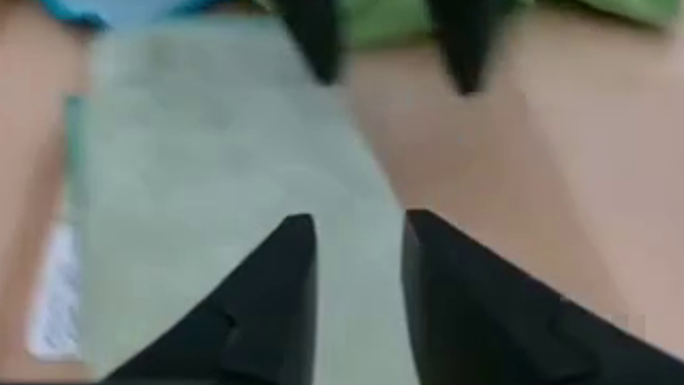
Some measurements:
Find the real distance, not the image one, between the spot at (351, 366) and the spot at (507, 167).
~10.8 cm.

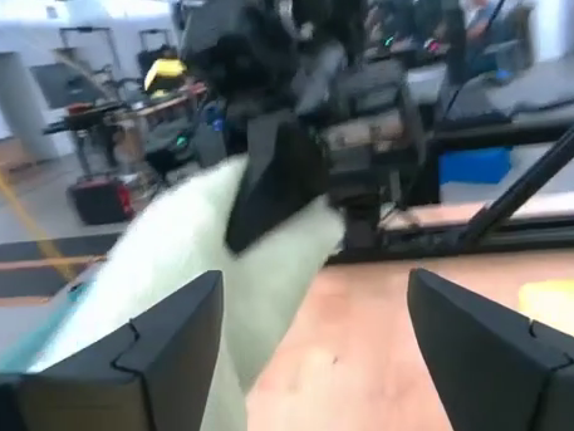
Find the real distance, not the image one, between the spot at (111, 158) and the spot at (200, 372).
~428.4 cm.

